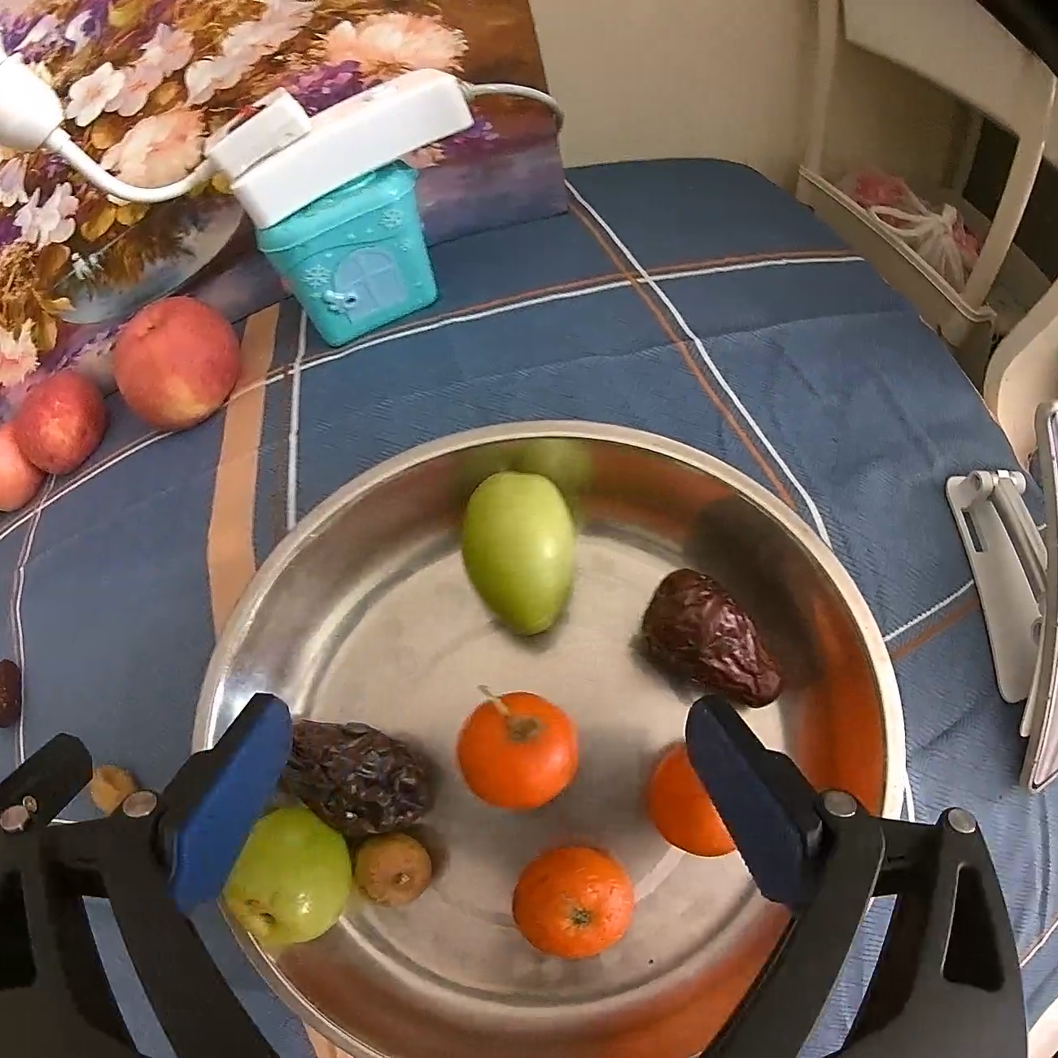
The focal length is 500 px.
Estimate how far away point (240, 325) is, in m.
0.281
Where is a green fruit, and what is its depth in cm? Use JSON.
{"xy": [517, 534], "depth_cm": 14.9}
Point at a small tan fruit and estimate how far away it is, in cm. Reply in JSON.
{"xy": [395, 868], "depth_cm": 12.7}
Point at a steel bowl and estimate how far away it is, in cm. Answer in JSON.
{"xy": [363, 618], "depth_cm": 17.8}
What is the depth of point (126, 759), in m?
0.173
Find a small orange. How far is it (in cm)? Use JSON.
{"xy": [679, 806], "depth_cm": 11.7}
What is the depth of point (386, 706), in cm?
16.8
